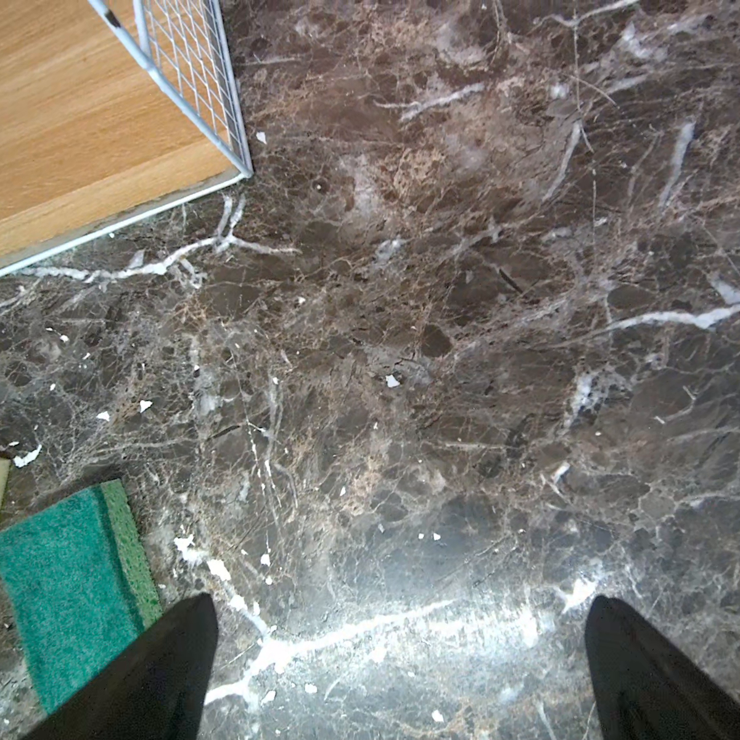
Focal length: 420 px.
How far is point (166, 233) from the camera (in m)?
0.255
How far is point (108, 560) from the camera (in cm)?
22.4
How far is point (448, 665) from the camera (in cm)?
21.2
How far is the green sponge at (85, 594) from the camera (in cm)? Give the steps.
True span ≈ 7.6 cm
Edges: (16, 617), (150, 574)
Span in the image = √((150 - 16)² + (617 - 574)²) = 141 px
Distance from the camera = focal length × true span / span in the image = 420 × 7.6 / 141 = 22.6 cm
